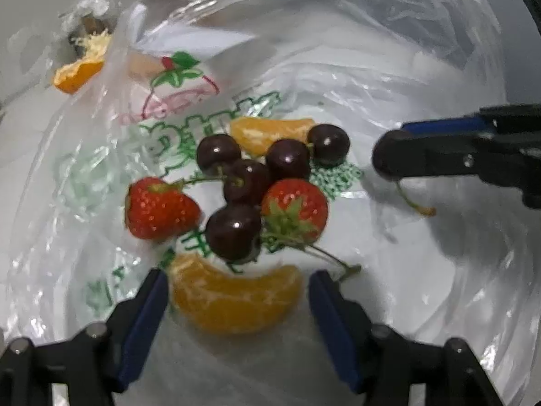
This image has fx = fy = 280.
Grasp planning: width of the strawberry located at 159,212 in centimetres? 4.0 cm
